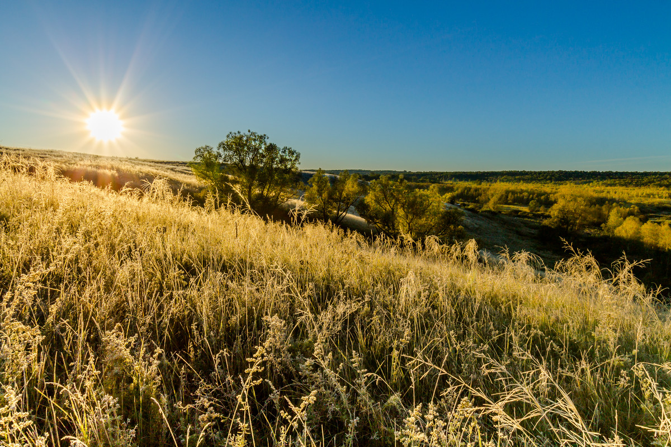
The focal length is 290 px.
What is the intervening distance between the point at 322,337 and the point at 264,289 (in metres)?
1.06

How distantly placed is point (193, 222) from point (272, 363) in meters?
4.18

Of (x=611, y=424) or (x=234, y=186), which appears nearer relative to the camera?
(x=611, y=424)

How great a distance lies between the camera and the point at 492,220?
74.3m

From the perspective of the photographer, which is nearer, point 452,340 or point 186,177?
point 452,340

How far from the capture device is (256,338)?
99.3 inches

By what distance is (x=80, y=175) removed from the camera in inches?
940

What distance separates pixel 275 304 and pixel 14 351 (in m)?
1.77

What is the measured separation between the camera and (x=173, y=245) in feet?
12.9

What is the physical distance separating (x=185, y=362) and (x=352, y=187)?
133 ft

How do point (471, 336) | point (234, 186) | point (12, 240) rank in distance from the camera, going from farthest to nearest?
point (234, 186) > point (12, 240) > point (471, 336)

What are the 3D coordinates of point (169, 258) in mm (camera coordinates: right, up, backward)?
(-1996, -428, -3500)

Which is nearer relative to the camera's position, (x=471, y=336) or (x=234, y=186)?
(x=471, y=336)

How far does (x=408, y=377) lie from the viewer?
2289mm

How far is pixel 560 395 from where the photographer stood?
221 centimetres

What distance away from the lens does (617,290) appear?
508 centimetres

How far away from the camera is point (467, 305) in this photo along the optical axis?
12.1ft

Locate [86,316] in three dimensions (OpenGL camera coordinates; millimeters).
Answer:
(-2061, -770, -2404)

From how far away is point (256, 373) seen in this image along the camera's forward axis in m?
2.25

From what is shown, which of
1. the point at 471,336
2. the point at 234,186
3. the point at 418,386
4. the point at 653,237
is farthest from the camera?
the point at 653,237

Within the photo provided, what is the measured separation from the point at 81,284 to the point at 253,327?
5.58 ft

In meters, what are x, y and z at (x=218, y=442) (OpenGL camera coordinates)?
(-0.64, -1.21, -1.61)

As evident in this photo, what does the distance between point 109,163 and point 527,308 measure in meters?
48.3
